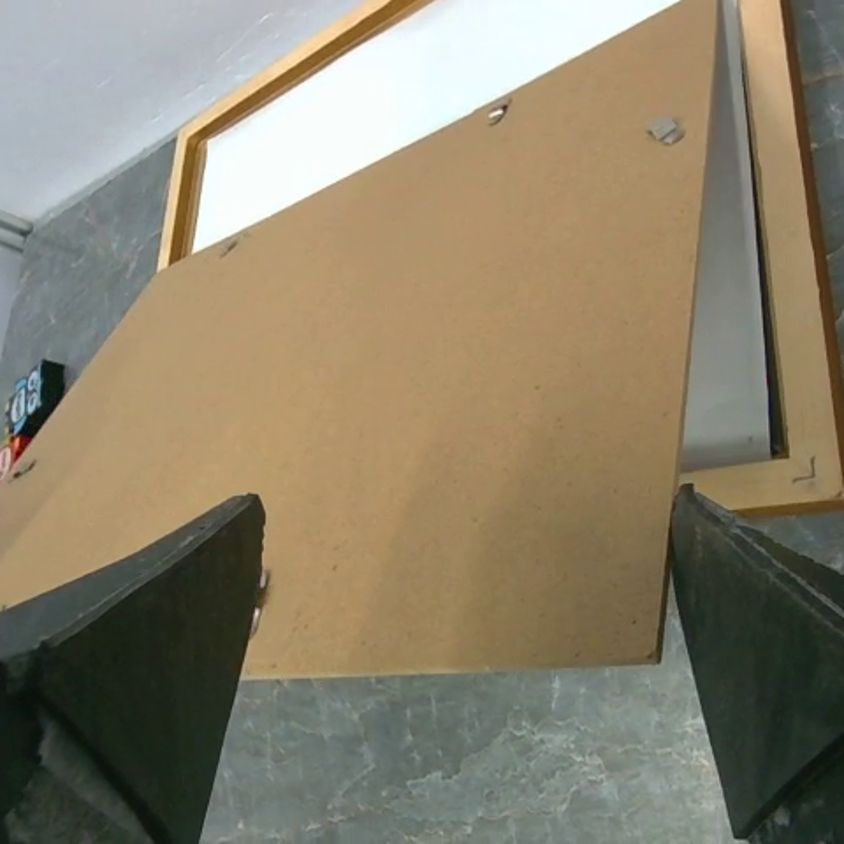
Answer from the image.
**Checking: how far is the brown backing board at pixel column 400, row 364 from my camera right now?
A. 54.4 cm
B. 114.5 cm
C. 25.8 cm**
C.

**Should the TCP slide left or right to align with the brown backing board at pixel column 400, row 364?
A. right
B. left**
B.

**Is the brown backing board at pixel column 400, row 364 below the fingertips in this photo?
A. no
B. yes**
A.

